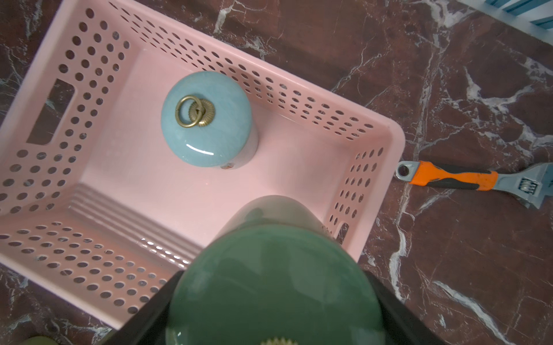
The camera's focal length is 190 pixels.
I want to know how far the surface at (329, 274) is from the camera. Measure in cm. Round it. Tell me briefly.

The surface at (329, 274) has a depth from the camera of 7 centimeters.

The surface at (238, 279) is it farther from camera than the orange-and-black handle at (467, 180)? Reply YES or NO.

NO.

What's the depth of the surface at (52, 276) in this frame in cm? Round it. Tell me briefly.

From where the picture was taken, the surface at (52, 276) is about 18 centimeters away.

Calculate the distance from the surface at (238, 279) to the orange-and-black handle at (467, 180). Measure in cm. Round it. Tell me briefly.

The distance of the surface at (238, 279) from the orange-and-black handle at (467, 180) is about 30 centimeters.

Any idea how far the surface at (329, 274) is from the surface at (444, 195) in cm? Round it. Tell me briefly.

The Euclidean distance from the surface at (329, 274) to the surface at (444, 195) measures 27 centimeters.

